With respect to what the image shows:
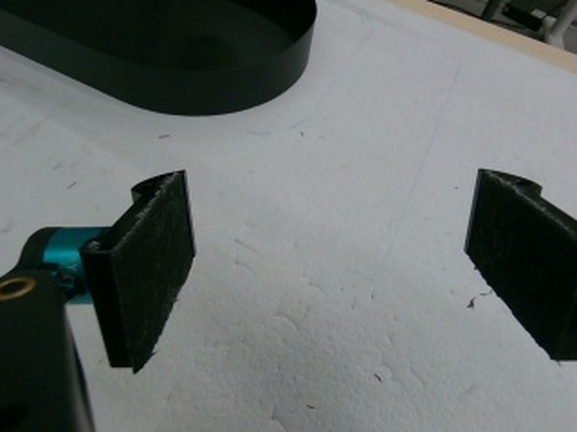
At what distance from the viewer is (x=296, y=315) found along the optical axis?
162mm

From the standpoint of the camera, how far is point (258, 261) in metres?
0.175

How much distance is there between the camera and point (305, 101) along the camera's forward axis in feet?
0.794

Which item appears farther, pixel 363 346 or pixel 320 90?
pixel 320 90

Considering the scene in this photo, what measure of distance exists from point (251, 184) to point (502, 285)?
130 millimetres

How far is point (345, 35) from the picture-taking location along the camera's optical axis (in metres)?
0.291

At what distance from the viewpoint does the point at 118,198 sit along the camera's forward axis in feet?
0.612

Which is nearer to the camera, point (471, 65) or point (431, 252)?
point (431, 252)

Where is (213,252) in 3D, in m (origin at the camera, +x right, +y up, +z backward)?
(-0.033, -0.016, -0.175)

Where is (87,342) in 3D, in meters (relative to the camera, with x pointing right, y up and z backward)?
(-0.073, -0.046, -0.143)

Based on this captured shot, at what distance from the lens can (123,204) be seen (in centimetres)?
18.5

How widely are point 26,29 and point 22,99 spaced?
3.8 cm

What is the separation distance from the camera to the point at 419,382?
0.151 metres

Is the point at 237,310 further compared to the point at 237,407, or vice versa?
the point at 237,310

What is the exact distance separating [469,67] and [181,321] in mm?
265

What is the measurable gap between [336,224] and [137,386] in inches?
4.26

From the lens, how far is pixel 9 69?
9.07 inches

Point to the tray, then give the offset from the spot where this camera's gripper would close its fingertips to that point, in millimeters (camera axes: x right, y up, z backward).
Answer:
(215, 92), offset (-51, 73, -101)
